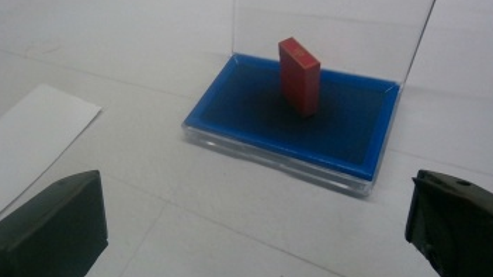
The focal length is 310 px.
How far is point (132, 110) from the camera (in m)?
0.269
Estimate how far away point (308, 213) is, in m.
0.188
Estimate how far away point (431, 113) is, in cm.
21.5
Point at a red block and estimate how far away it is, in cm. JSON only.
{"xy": [298, 63], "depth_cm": 18.2}
